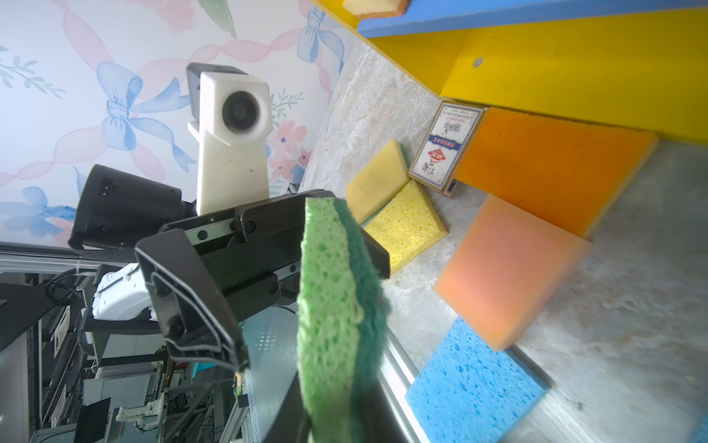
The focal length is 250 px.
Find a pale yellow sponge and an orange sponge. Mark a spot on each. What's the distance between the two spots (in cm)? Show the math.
Pale yellow sponge: pixel (379, 180), depth ≈ 35.4 cm
Orange sponge: pixel (514, 257), depth ≈ 19.7 cm
Gap in the image plane ≈ 11.4 cm
Depth gap = 35.4 − 19.7 = 15.7 cm
Distance = √(gap in the image plane² + depth gap²) = √(11.4² + 15.7²) = 19.4 cm
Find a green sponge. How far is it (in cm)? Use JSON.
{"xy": [333, 365], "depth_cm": 6.5}
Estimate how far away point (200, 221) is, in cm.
15.5
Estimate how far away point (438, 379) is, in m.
0.247
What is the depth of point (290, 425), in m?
0.060
